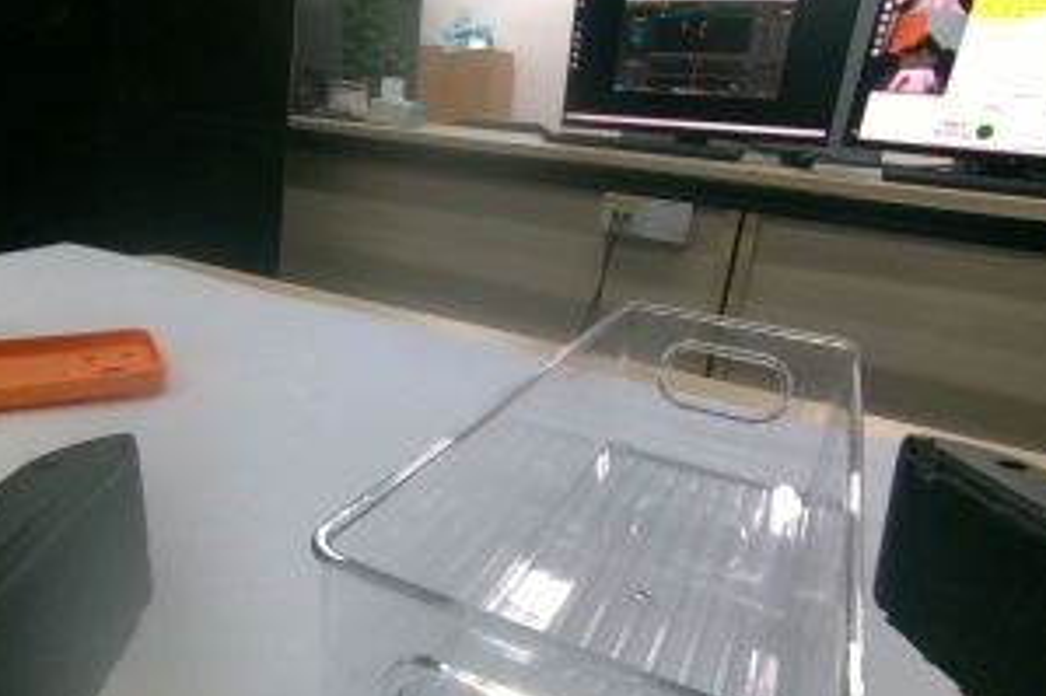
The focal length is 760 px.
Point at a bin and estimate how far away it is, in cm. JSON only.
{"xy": [610, 554], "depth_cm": 28.8}
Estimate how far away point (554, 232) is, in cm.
157.7
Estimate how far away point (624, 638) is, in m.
0.243
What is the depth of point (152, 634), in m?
0.231
